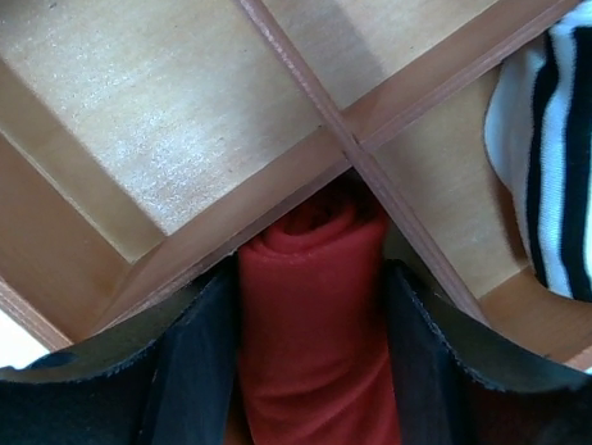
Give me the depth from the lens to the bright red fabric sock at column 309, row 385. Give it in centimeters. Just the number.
13.6
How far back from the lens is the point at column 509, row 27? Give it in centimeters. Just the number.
11.3
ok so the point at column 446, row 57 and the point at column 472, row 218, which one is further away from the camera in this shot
point at column 472, row 218
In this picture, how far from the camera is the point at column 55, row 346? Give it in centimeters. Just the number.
12.8
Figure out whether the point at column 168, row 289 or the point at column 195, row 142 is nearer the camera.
point at column 168, row 289
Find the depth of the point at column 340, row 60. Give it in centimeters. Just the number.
14.7
